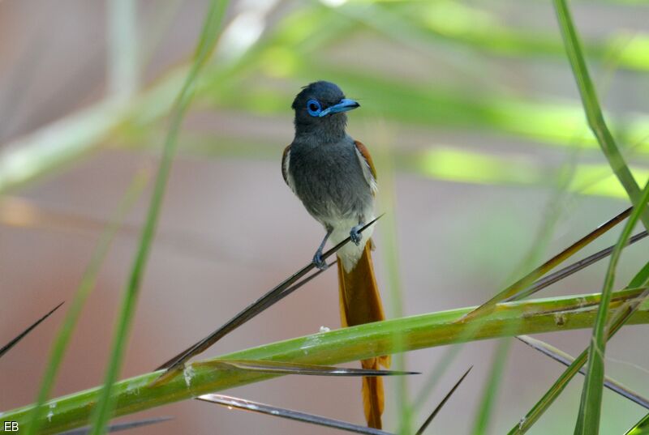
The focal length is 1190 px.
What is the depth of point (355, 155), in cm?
59.7
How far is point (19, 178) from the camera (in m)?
0.526
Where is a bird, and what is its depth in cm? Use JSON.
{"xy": [340, 209], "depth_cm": 59.6}
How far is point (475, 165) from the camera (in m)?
0.504
